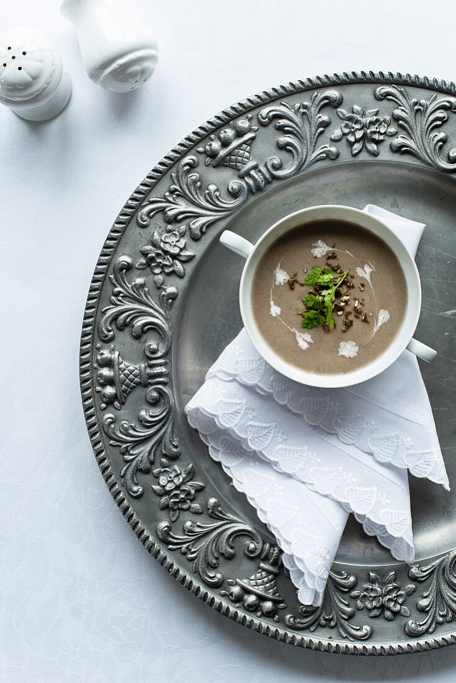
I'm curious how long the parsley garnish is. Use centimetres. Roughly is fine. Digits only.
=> 4
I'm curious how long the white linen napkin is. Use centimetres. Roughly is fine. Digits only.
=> 26
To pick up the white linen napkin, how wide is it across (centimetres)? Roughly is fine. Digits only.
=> 14
